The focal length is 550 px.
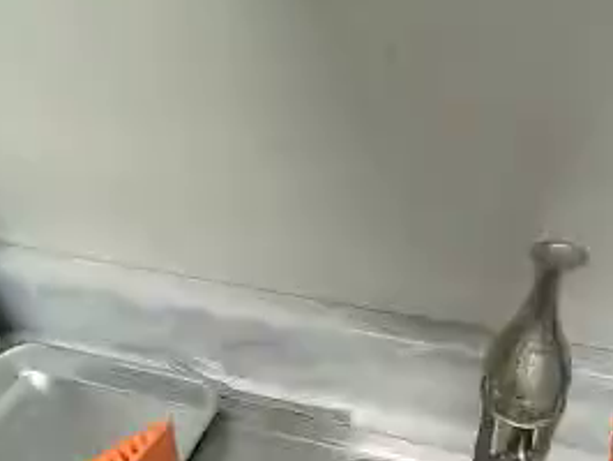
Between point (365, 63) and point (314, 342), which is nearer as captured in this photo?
point (365, 63)

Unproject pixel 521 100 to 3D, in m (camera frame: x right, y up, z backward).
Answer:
(0.117, 0.070, -0.294)

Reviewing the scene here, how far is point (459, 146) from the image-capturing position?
1.064 feet

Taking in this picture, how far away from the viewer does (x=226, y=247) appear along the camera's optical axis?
0.455 metres

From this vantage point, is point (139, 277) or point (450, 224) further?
point (139, 277)

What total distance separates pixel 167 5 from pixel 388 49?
0.434 ft

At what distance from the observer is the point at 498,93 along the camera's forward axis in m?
0.297

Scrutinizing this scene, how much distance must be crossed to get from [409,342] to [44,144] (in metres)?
0.315

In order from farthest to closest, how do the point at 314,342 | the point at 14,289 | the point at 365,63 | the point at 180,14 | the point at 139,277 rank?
the point at 14,289, the point at 139,277, the point at 314,342, the point at 180,14, the point at 365,63

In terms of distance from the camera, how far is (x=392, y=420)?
0.449 metres

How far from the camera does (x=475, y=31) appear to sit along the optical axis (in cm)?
28.5

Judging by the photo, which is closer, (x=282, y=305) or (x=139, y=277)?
(x=282, y=305)

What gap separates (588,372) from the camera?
0.360 metres

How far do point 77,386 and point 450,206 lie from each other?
39.4cm

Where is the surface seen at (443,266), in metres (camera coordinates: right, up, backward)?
(0.099, -0.026, -0.382)

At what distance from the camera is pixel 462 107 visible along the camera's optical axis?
31.0cm

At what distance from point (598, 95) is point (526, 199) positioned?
2.88 inches

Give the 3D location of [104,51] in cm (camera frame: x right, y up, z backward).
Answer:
(-12.4, 11.0, -38.6)

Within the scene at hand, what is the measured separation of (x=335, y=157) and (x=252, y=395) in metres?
0.246

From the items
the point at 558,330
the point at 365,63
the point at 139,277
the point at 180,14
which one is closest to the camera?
the point at 558,330

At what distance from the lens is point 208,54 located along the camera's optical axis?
35.7cm

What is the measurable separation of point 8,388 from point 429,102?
1.542ft

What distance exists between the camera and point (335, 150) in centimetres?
36.1
